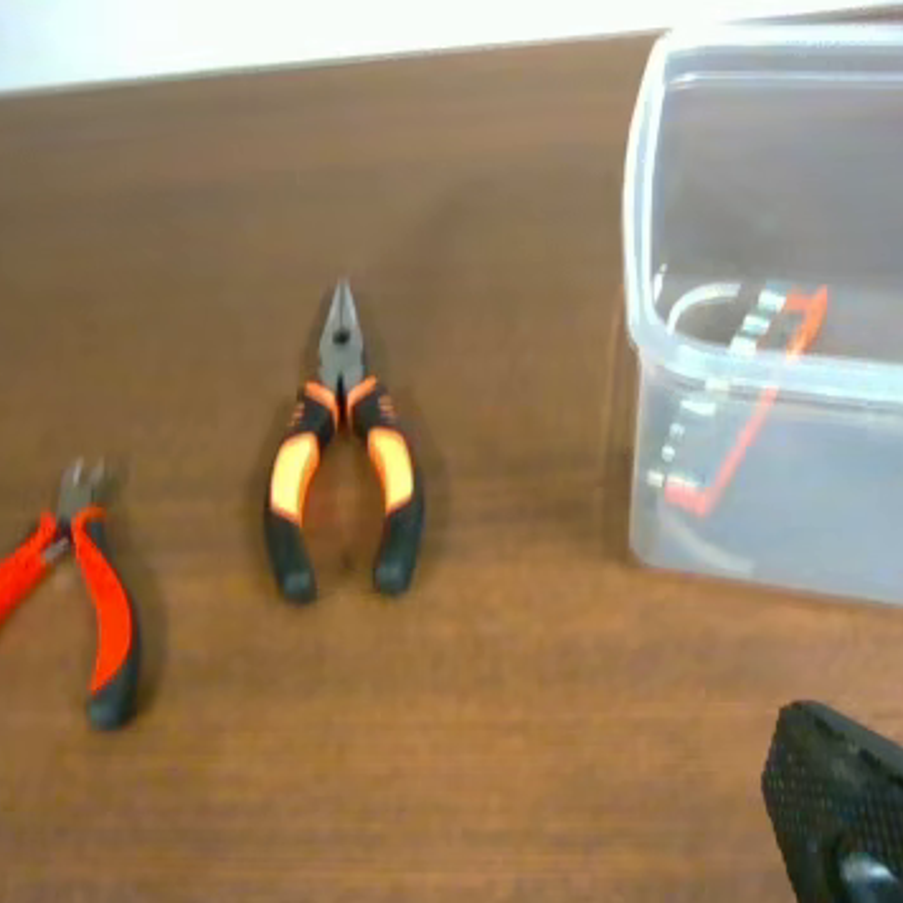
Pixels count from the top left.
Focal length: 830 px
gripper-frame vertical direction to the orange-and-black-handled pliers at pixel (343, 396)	Down
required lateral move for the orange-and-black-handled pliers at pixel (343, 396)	Left
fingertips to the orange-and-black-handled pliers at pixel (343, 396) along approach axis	0.226 meters
